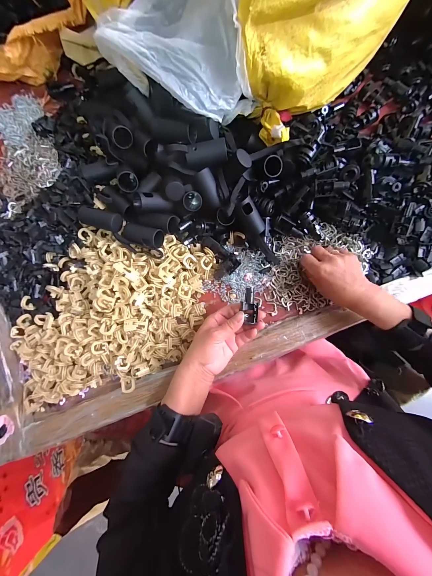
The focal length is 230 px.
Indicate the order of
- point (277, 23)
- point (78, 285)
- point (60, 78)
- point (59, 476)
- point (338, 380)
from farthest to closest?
point (59, 476), point (60, 78), point (78, 285), point (338, 380), point (277, 23)

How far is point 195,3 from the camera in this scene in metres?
0.31

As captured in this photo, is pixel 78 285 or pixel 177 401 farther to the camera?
pixel 78 285

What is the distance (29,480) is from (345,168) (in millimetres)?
1058

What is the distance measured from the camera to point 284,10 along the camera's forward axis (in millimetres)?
268

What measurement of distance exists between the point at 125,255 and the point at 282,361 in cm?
33.2

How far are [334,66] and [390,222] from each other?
0.797ft

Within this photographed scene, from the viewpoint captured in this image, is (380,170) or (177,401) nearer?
(177,401)

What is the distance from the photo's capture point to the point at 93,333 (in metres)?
0.38

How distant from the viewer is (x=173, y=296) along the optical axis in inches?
15.26

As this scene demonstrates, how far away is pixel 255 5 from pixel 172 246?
1.027ft

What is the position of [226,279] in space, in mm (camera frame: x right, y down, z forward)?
(19, -15, 415)

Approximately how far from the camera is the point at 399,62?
0.46 metres

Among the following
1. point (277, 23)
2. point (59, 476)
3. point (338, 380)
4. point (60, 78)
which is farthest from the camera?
point (59, 476)

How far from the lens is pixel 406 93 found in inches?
17.12

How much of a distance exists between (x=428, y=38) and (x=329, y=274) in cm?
48.9

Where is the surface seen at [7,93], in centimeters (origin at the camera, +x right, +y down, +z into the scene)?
(-44.2, -41.1, 49.3)

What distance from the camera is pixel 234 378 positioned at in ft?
1.36

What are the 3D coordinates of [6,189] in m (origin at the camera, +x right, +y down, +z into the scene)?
(-0.409, -0.192, 0.453)

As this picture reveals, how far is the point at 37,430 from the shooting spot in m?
0.38

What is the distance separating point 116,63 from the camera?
14.50 inches

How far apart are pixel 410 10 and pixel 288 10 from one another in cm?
34.6

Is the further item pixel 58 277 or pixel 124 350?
pixel 58 277
